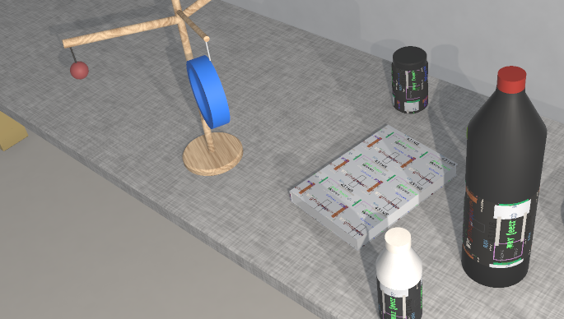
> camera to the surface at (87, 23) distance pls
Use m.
1.66
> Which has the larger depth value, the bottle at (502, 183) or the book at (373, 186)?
book
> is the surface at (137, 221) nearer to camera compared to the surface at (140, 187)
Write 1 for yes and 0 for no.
0
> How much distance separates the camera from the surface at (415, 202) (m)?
1.10
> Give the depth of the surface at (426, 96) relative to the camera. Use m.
1.26
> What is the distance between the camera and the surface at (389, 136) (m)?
1.20
